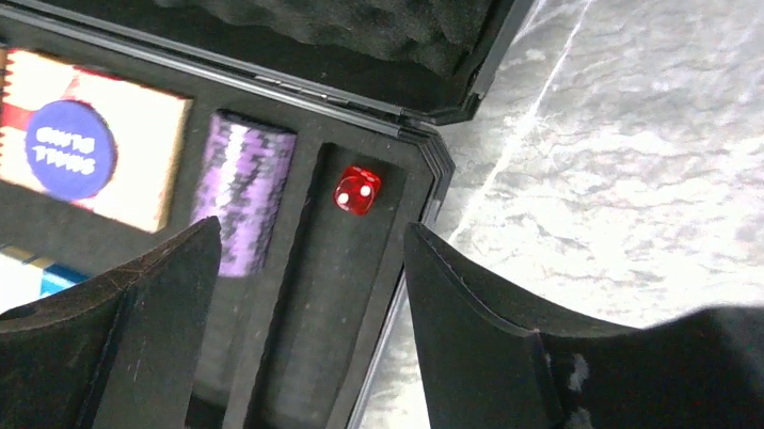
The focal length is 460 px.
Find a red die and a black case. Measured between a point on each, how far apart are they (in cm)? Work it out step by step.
Red die: at (357, 188), depth ≈ 21.1 cm
Black case: at (298, 319), depth ≈ 24.8 cm
Offset in the image plane ≈ 7.7 cm
Depth offset = 24.8 − 21.1 = 3.7 cm
Total distance = √(offset in the image plane² + depth offset²) = √(7.7² + 3.7²) = 8.5 cm
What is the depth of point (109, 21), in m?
0.208
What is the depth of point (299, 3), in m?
0.187
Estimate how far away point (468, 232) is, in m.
0.253
